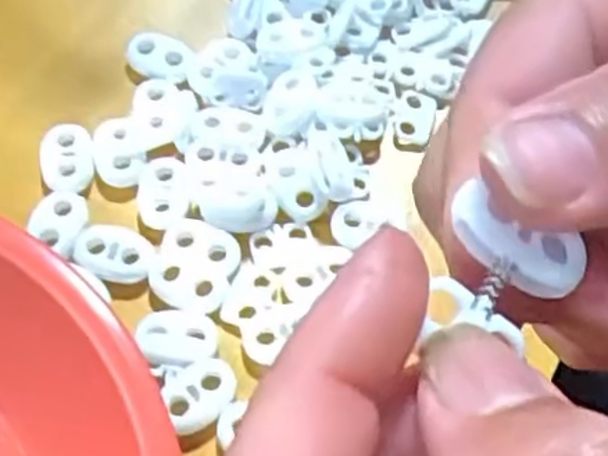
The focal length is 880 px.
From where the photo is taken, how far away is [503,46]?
0.149 metres

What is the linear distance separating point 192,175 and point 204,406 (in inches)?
2.70

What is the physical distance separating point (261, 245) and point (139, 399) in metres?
0.060

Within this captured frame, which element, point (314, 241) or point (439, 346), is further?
point (314, 241)

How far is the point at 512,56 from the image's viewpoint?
0.147 m

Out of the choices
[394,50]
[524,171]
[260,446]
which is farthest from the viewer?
[394,50]

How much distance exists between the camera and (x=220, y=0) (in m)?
0.299

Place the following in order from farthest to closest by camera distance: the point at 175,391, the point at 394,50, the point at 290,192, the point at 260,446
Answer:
the point at 394,50, the point at 290,192, the point at 175,391, the point at 260,446

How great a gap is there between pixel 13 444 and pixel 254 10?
15.2cm

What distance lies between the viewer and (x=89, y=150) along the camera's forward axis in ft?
0.869

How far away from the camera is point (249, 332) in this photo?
24.2 centimetres

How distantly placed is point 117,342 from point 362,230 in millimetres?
77

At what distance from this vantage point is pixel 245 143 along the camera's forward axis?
0.266 meters

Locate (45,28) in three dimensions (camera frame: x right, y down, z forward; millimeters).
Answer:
(-86, -66, 294)

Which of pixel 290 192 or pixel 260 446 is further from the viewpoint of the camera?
pixel 290 192

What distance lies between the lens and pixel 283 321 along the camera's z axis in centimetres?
24.3

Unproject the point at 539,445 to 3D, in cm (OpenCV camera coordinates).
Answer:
(2.6, 2.4, 9.9)

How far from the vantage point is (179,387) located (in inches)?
9.20

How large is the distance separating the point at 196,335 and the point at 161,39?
0.325ft

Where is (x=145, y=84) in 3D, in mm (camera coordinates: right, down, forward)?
(-50, -45, 276)

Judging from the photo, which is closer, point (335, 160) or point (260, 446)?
point (260, 446)

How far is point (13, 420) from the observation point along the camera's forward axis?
230 mm

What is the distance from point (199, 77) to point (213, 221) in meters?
0.050
